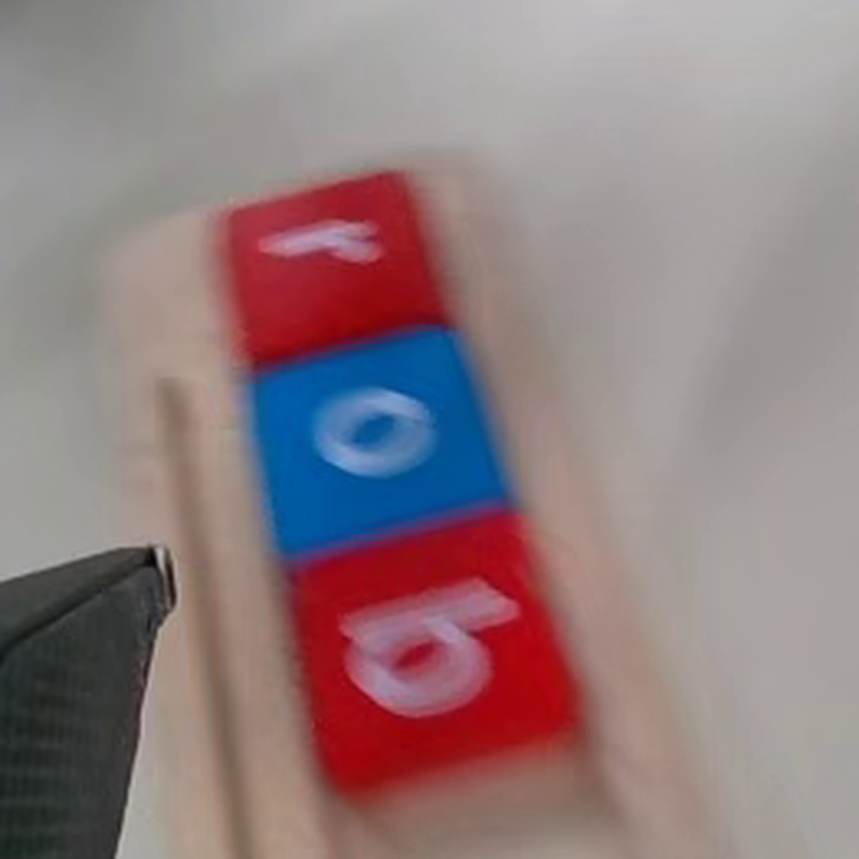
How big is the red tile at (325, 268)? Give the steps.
Real size: about 3.3 cm
Endpoints: (226, 293), (426, 243)
Size in the image = sqrt((426 - 226)^2 + (293 - 243)^2) = 206 px
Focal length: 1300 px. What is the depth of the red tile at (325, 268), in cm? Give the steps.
Depth = focal length * real size / size in the image = 1300 * 3.3 / 206 = 20.8 cm
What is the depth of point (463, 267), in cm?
20.9
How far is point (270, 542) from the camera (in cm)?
18.4
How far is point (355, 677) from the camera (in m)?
0.17
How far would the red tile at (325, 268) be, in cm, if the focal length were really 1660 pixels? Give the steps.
Depth = focal length * real size / size in the image = 1660 * 3.3 / 206 = 26.6 cm
